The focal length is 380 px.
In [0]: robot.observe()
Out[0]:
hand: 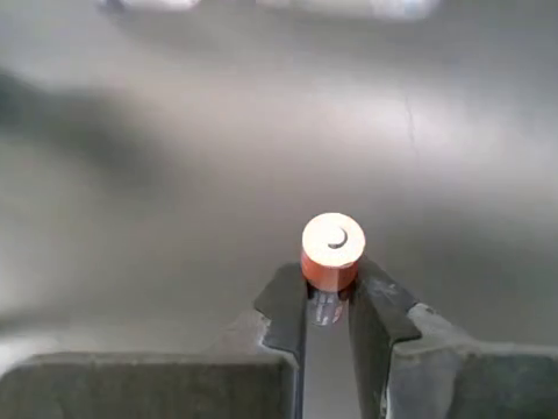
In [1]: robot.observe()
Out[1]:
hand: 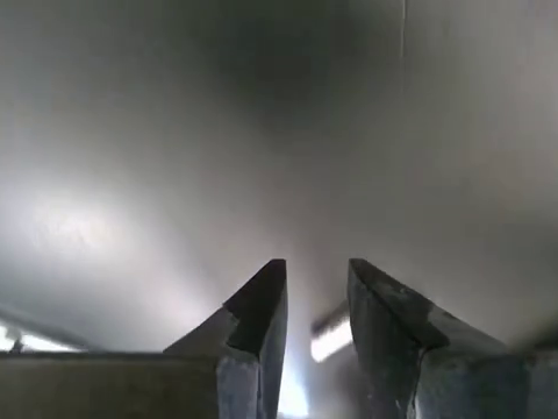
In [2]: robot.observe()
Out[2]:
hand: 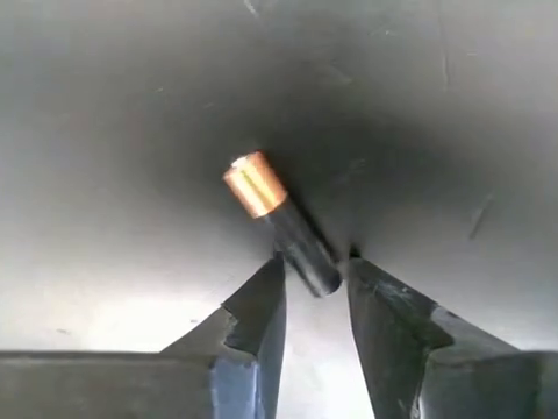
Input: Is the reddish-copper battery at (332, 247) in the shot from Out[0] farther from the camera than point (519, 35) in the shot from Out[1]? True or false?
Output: False
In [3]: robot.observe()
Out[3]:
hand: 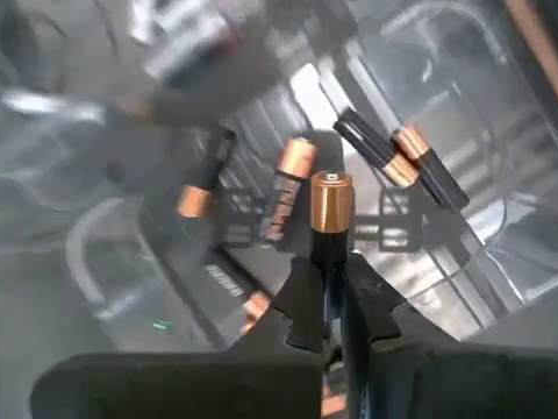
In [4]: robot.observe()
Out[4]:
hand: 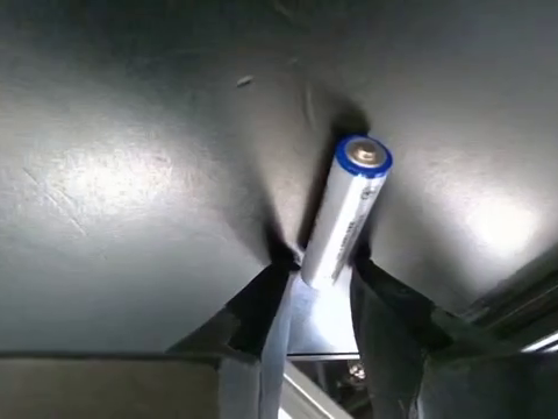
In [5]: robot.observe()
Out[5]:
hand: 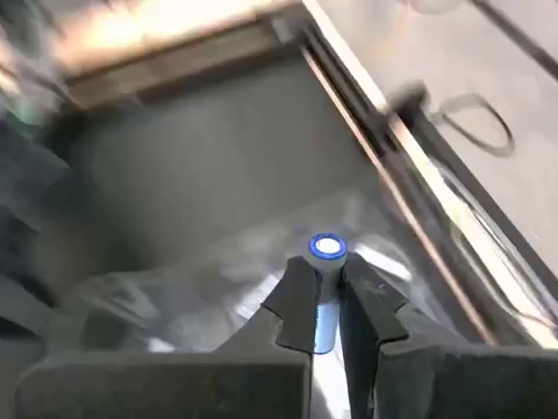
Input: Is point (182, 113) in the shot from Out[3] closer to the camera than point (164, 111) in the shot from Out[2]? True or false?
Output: False
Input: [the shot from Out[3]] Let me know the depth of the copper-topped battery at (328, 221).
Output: 10 centimeters
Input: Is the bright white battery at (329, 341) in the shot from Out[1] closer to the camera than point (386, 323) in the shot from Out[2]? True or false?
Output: False
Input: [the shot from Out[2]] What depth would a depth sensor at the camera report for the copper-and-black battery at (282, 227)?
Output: 10 centimeters
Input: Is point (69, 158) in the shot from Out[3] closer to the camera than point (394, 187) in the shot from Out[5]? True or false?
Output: True
